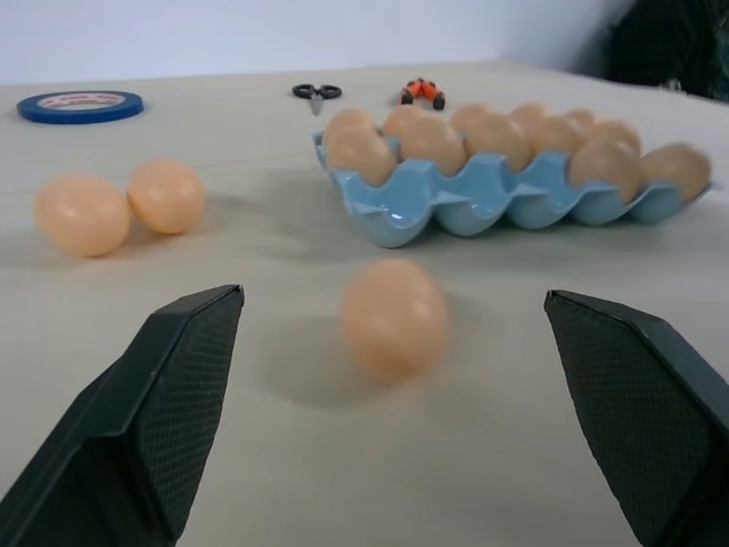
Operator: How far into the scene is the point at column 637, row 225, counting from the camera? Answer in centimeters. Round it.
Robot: About 30 centimeters from the camera.
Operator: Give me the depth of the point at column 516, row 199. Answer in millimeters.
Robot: That's 261 millimeters.
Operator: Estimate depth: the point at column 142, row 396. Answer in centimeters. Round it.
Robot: It's about 6 centimeters away.
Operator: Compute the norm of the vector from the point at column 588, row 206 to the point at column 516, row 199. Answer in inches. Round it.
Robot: About 2 inches.
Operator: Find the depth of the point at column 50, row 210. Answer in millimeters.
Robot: 210 millimeters, roughly.
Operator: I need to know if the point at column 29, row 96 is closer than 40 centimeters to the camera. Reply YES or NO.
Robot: NO.
